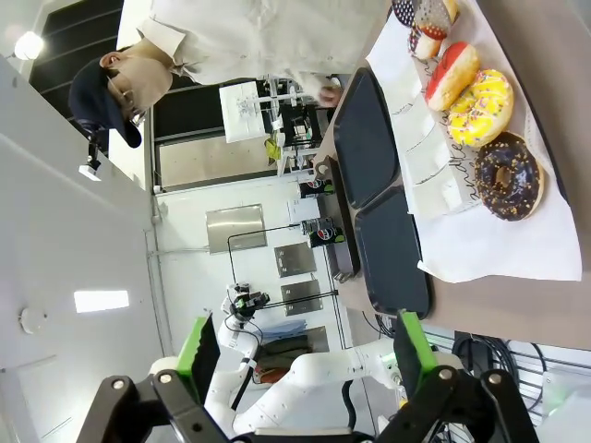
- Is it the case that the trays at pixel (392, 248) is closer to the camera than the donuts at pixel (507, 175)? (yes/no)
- no
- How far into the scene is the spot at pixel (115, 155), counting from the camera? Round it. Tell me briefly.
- The spot at pixel (115, 155) sits 3.2 metres from the camera.
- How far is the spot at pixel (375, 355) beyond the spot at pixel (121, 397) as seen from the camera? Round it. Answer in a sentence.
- From the viewpoint, the spot at pixel (375, 355) is farther than the spot at pixel (121, 397) by approximately 1.0 metres.
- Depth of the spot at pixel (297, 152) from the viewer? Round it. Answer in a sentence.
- The depth at the spot at pixel (297, 152) is 3.1 metres.
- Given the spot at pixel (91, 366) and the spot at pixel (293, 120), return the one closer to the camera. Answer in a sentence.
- Comparing how far the spot at pixel (91, 366) and the spot at pixel (293, 120) are from the camera, the nearer is the spot at pixel (91, 366).
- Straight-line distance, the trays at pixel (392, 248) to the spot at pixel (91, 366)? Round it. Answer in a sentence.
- Taking depth into account, the trays at pixel (392, 248) and the spot at pixel (91, 366) are 2.1 metres apart.
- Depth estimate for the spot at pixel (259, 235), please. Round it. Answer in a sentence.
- Looking through the camera, the spot at pixel (259, 235) is about 3.7 metres away.
